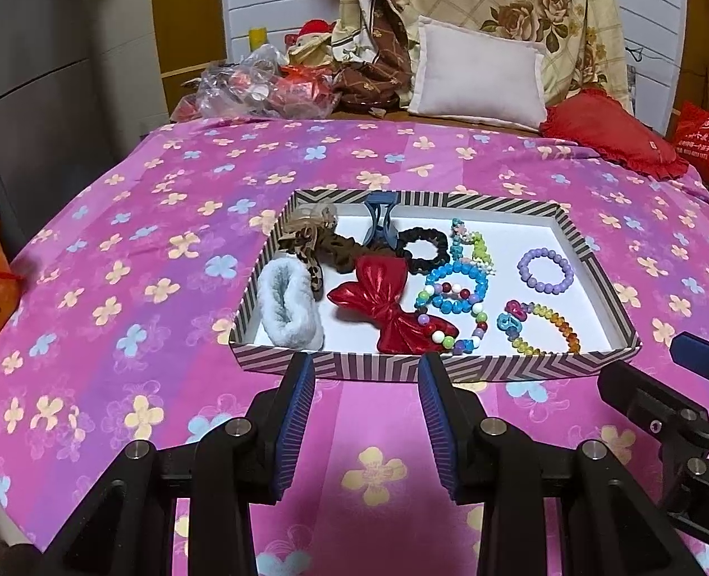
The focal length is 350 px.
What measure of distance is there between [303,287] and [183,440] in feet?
0.49

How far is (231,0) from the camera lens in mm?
869

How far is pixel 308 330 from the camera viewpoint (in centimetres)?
24.4

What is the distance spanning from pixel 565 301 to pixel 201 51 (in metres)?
1.41

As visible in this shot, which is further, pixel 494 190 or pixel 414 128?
pixel 414 128

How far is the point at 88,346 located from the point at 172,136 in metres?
0.58

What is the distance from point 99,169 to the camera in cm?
105.7

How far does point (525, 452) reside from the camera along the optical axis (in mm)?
64

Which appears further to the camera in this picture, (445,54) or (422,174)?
(445,54)

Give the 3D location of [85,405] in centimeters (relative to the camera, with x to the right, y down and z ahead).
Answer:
(-24.0, 10.7, 22.5)

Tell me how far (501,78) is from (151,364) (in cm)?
102.7

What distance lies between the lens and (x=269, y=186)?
485mm

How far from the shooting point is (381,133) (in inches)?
25.24

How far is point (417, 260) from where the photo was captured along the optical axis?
0.33 metres

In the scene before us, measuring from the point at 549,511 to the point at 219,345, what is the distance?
28.6 cm

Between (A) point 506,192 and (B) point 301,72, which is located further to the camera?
(B) point 301,72

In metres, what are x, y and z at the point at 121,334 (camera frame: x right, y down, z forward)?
(-0.232, 0.048, 0.285)

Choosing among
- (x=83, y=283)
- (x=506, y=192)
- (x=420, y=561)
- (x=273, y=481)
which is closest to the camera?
(x=273, y=481)

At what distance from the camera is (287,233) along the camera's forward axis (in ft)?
0.96

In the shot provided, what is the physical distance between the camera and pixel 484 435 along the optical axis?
7.1cm

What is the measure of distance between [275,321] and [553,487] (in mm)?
208

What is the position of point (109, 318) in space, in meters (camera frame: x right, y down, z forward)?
(-0.261, 0.035, 0.301)

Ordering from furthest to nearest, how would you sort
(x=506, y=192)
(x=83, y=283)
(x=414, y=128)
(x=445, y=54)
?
(x=445, y=54), (x=414, y=128), (x=506, y=192), (x=83, y=283)
